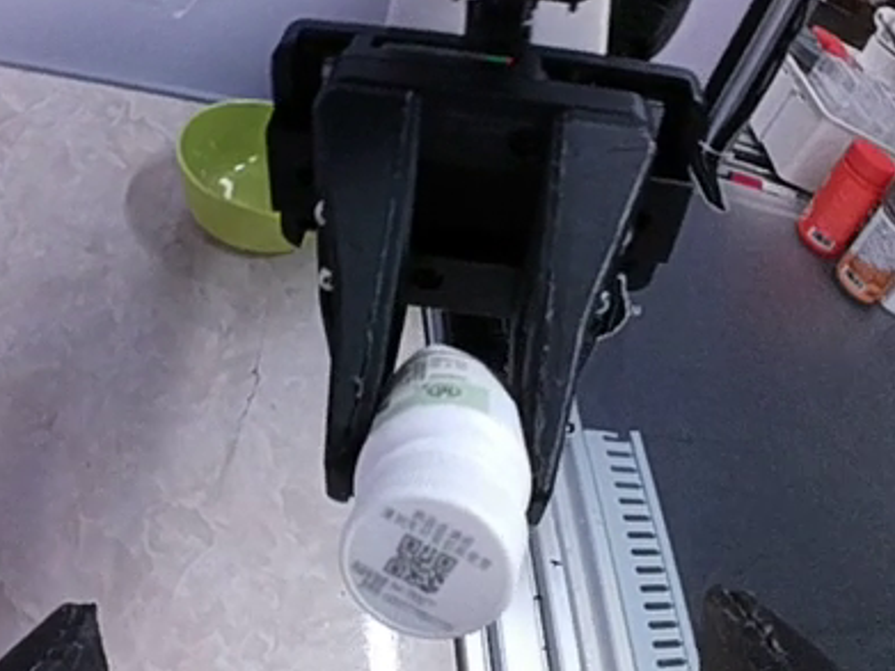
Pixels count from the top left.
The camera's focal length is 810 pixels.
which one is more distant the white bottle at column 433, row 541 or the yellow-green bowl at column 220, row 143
the yellow-green bowl
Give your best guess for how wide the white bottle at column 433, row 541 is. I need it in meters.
0.024 m
